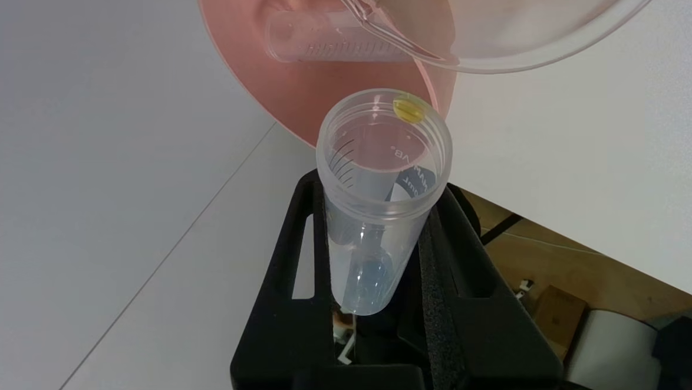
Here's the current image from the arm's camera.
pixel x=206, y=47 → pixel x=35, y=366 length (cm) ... 28.7
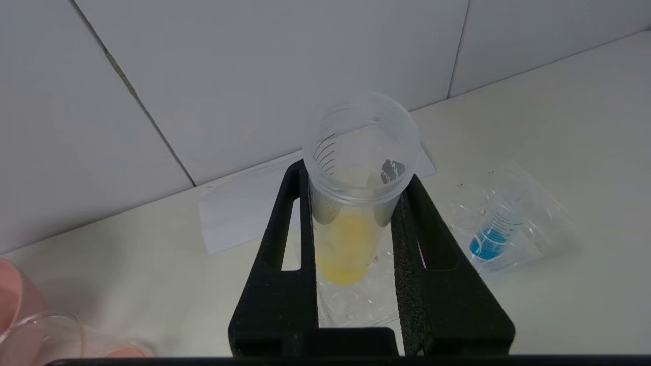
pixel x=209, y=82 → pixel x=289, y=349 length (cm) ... 34.2
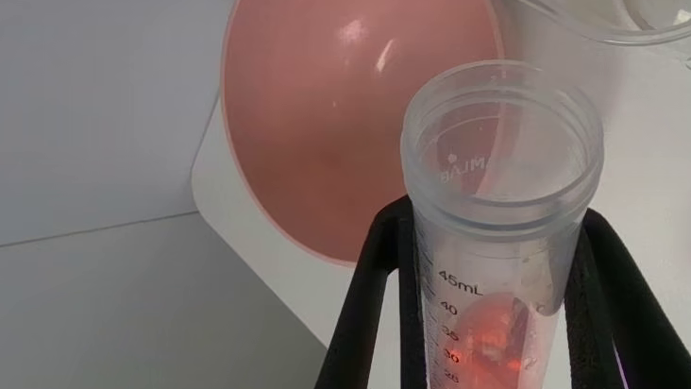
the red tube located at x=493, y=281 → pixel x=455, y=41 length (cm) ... 20.7
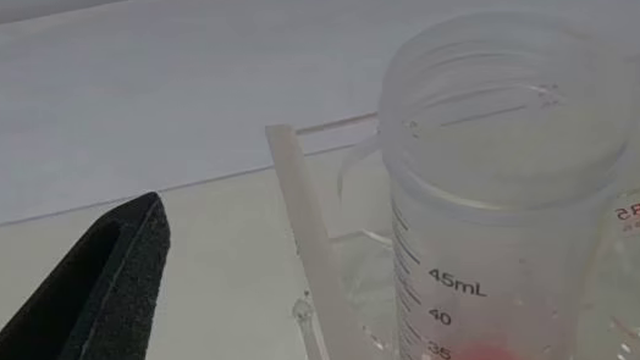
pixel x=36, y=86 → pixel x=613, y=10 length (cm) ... 21.6
